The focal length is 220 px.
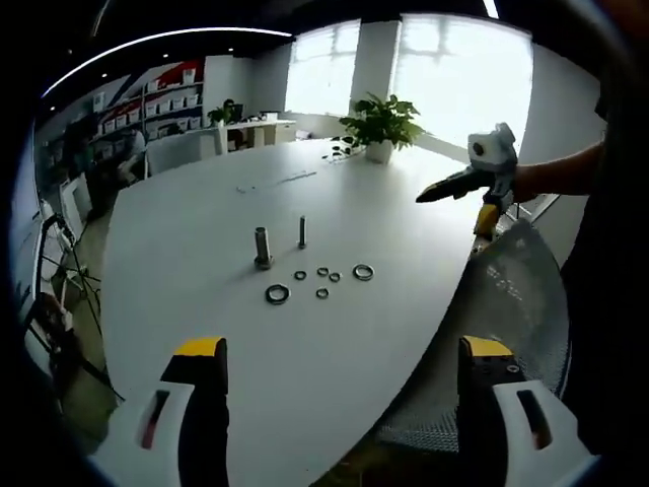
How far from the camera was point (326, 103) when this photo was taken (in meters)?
3.09

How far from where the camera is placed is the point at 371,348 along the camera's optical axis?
0.26m

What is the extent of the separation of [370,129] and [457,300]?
0.90m

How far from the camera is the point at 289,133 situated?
312.5cm

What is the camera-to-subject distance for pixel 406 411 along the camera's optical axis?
0.19 meters

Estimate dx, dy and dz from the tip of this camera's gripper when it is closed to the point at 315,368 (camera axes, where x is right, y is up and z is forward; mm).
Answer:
(-28, -85, 113)

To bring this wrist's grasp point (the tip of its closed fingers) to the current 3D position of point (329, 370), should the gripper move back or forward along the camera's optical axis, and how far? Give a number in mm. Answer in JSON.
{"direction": "forward", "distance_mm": 113}

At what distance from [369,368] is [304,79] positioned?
14.398 feet

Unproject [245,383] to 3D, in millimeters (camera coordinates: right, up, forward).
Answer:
(-104, -155, 197)

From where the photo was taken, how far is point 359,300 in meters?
0.33

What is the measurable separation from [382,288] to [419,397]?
0.19 meters

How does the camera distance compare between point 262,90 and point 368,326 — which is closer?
point 368,326

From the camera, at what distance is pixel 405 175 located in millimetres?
1015

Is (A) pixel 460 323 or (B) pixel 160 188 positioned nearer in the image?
(A) pixel 460 323

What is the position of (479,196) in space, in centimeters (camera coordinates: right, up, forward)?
(81.5, 29.9, 100.9)

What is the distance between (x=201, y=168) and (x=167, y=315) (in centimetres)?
82.0

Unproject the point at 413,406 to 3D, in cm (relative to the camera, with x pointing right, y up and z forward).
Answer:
(9.1, -18.6, 19.2)

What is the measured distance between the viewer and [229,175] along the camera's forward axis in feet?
2.43

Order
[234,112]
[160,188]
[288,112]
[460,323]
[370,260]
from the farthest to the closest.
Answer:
[288,112] → [234,112] → [160,188] → [370,260] → [460,323]

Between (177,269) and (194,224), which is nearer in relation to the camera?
(177,269)

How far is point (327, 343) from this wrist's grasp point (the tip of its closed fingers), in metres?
0.16

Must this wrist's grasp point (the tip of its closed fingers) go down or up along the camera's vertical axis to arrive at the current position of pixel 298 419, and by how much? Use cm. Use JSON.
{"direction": "down", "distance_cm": 12.4}

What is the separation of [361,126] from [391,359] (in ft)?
3.33

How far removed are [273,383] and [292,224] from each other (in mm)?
349

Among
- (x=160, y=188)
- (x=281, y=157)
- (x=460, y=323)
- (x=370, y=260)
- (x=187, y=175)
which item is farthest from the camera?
(x=281, y=157)

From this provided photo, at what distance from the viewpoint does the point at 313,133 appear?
3.46 meters

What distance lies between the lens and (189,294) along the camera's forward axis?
0.919 ft
